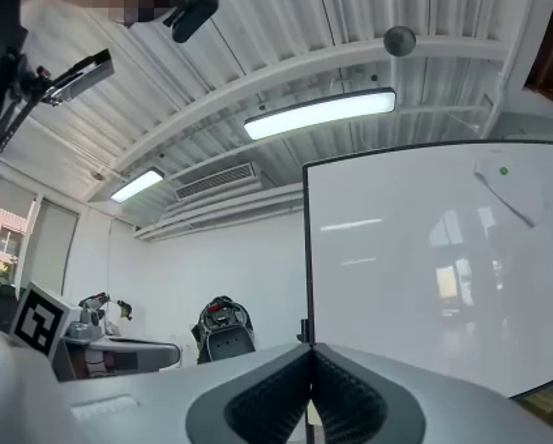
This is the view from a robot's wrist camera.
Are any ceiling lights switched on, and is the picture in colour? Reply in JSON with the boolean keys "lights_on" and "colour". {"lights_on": true, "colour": true}
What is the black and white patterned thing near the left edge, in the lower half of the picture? A square fiducial marker
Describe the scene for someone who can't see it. The camera looks up from a low angle into a bright room with white walls and a ribbed, pale ceiling with curved beams. A big glossy board fills much of the right side, and a dark backpack-like object and some equipment are further back on the left. Dark, textured gripper fingers show at the bottom.
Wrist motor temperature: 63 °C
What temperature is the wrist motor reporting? The wrist motor is reporting 63 °C.
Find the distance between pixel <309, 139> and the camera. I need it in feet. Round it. 7
